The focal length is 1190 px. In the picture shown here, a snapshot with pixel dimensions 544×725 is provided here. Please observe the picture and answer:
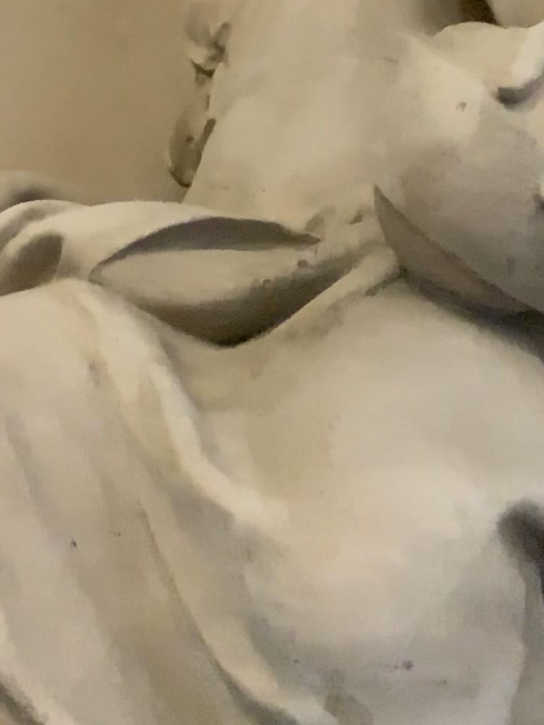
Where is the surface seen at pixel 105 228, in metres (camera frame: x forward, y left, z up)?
(1.59, 0.22, 0.18)

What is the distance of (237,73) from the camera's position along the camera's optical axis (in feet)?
6.75

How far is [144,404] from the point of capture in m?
1.30

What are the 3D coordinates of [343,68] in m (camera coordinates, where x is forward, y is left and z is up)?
(1.93, -0.12, 0.49)

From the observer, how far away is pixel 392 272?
1.48 metres

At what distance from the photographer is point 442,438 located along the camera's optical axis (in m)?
1.15

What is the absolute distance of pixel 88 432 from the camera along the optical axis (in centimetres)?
134

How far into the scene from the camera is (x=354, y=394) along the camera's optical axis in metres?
1.21

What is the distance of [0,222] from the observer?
67.3 inches

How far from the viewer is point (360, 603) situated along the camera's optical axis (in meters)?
1.05

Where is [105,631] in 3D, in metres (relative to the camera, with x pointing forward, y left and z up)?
(1.20, 0.17, -0.27)

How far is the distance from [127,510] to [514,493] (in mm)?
424

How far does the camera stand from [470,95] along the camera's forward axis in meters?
1.24
